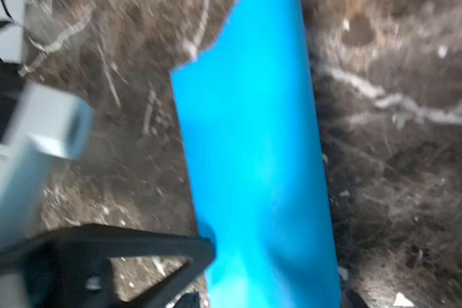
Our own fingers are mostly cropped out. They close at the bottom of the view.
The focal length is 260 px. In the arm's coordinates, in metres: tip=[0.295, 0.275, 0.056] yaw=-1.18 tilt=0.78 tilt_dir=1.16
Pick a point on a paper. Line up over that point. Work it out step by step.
Paper: at (260, 159)
Going straight down, the gripper lands at: (306, 273)
Error right in the picture ≈ -0.025 m
Error up in the picture ≈ 0.052 m
Picture right, in the arm's axes = (cos(yaw), sin(yaw)) = (cos(-1.18), sin(-1.18)) = (0.381, -0.925)
Picture up, in the arm's axes = (-sin(yaw), cos(yaw)) = (0.925, 0.381)
Move = error right * picture right + error up * picture up = -0.025 * (0.381, -0.925) + 0.052 * (0.925, 0.381) = (0.039, 0.043) m
Target = tip + move = (0.295, 0.275) + (0.039, 0.043) = (0.334, 0.318) m
Distance to move = sqrt(0.039^2 + 0.043^2) = 0.058 m
Already lined up (within 0.02 m)? 0.058 >= 0.02, so no
